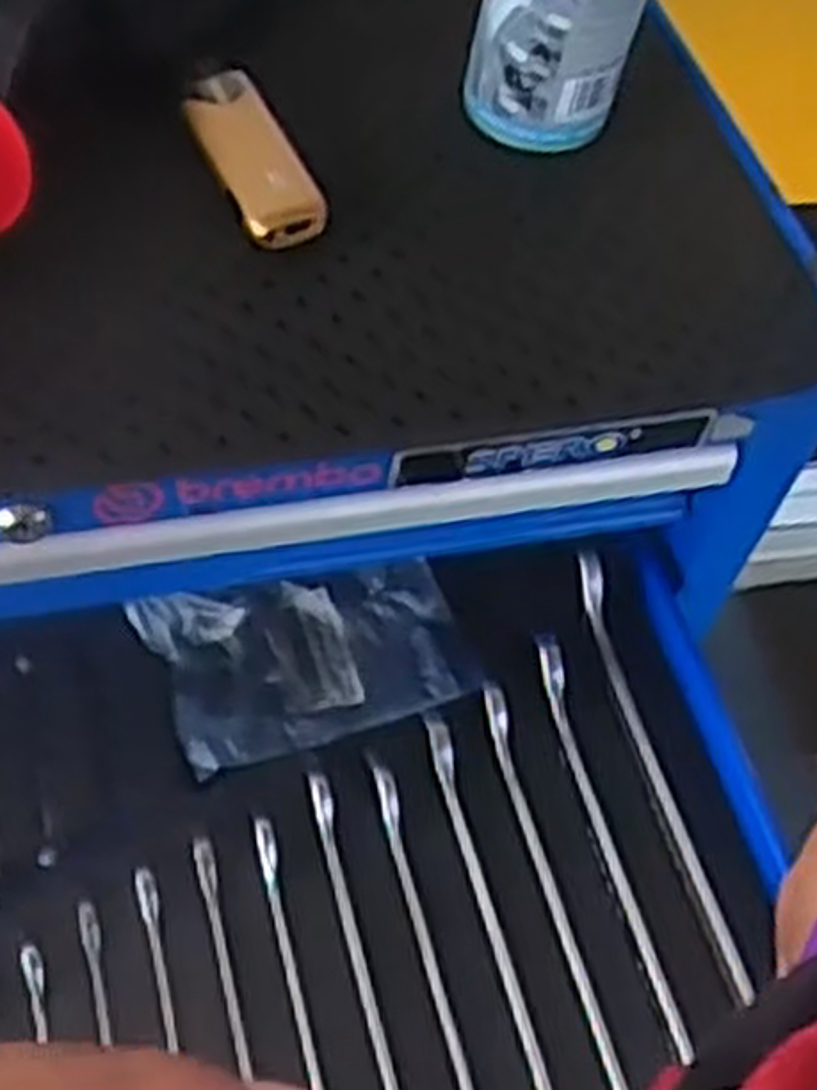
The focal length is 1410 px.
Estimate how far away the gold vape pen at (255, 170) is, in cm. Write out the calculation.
Edges: (210, 75), (302, 244)
Actual size parallel to the image plane ~ 8.1 cm
Size in the image = sqrt((302 - 210)**2 + (244 - 75)**2) = 192 px
Distance from the camera = focal length * actual size / size in the image = 1410 * 8.1 / 192 = 59.5 cm
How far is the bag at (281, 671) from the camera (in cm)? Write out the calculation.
Edges: (170, 696), (452, 613)
Actual size parallel to the image plane ~ 13.3 cm
Size in the image = sqrt((452 - 170)**2 + (696 - 613)**2) = 294 px
Distance from the camera = focal length * actual size / size in the image = 1410 * 13.3 / 294 = 63.8 cm
